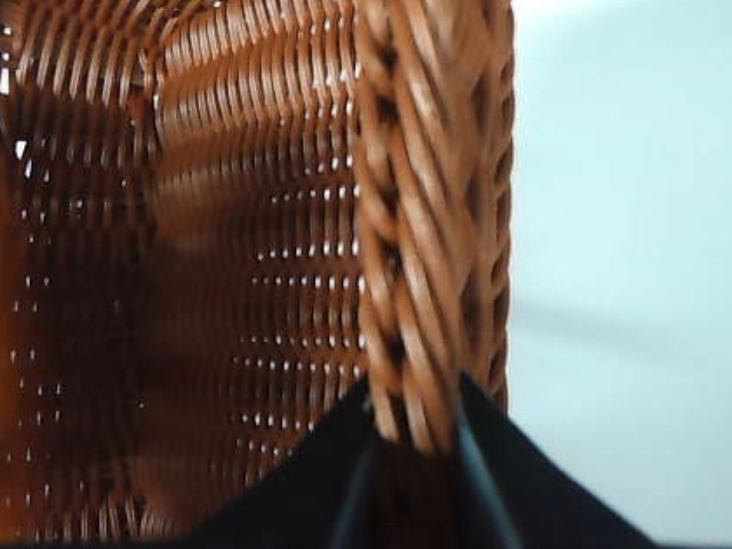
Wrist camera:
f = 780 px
Question: For this photo, is point (284,372) or point (431,413) closer to the camera?
Answer: point (431,413)

Question: Tell me the distance between the camera and point (121,373). Give it in mm. Just the number.
Answer: 263

Question: Is the separation between point (696,108) and the camera under 200mm? Answer yes or no.
Answer: No.

Question: I'd like the distance from the camera to point (103,366). Give it in mm. Just the number.
Answer: 261

